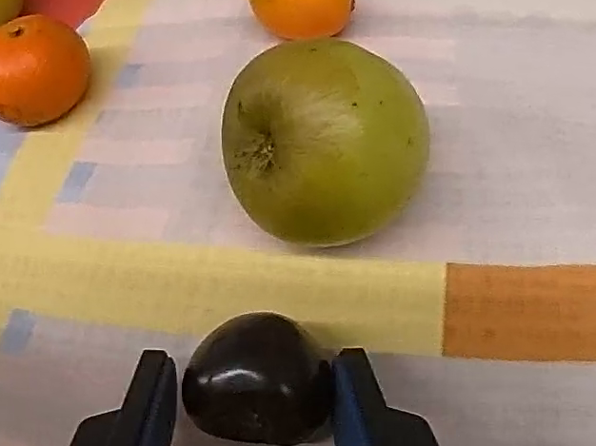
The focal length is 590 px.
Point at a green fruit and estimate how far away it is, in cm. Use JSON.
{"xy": [325, 126], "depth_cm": 11.7}
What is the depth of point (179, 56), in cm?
20.3
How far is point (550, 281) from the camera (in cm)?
13.0
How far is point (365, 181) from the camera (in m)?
0.119
